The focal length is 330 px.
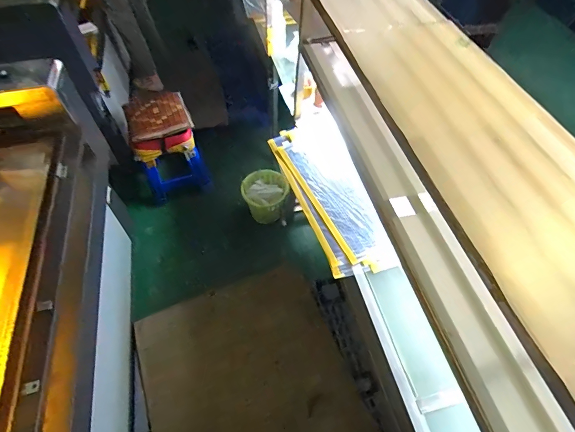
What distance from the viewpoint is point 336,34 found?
2.737 feet

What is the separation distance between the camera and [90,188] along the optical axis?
3.428ft

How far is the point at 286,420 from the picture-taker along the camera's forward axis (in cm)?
135.3

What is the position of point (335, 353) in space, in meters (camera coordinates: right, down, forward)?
(0.211, 0.602, 1.448)

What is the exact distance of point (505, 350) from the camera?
0.574 metres

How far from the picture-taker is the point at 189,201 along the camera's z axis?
198.5 cm

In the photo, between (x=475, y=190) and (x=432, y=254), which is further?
(x=432, y=254)

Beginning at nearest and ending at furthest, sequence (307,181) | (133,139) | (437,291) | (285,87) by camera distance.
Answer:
(437,291) → (307,181) → (285,87) → (133,139)

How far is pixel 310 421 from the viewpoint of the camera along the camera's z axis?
1.347 m

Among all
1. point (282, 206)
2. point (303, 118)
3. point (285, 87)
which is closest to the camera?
point (303, 118)

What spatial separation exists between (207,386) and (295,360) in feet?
1.291

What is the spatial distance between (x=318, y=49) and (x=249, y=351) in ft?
4.132

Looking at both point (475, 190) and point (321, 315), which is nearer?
point (475, 190)

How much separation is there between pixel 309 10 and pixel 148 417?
5.281 feet

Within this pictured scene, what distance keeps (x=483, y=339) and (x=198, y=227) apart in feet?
5.295

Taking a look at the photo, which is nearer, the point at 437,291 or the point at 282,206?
the point at 437,291

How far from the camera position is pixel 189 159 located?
197.0 cm

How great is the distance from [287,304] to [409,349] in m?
0.747

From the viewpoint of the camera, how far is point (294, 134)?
53.81 inches

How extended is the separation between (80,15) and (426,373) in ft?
7.492

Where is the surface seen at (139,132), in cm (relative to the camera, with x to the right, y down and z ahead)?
(-76.9, -43.5, 171.4)

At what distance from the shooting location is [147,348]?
1440 millimetres

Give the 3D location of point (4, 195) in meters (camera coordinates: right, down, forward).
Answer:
(-0.987, -0.072, 1.152)
